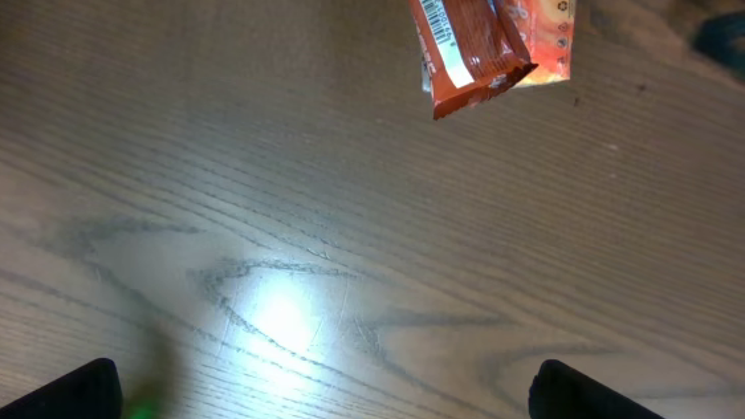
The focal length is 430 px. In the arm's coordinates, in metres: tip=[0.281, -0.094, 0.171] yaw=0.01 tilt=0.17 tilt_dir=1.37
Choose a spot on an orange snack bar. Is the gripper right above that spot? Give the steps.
Orange snack bar: pixel (475, 52)
Spot straight below the gripper: (312, 202)
Gap right in the image ≈ 0.074 m
Gap up in the image ≈ 0.082 m
Image right, in the arm's axes = (cos(yaw), sin(yaw)) = (cos(0.01), sin(0.01)) = (1.000, 0.010)
Image up, in the arm's axes = (-sin(yaw), cos(yaw)) = (-0.010, 1.000)
Move = gap right × image right + gap up × image up = 0.074 × (1.000, 0.010) + 0.082 × (-0.010, 1.000) = (0.073, 0.083) m
Goal = tip + move = (0.281, -0.094) + (0.073, 0.083) = (0.354, -0.011) m
Length of the move = √(0.073² + 0.083²) = 0.111 m
Lined up (within 0.02 m)? 0.111 ≥ 0.02, so no
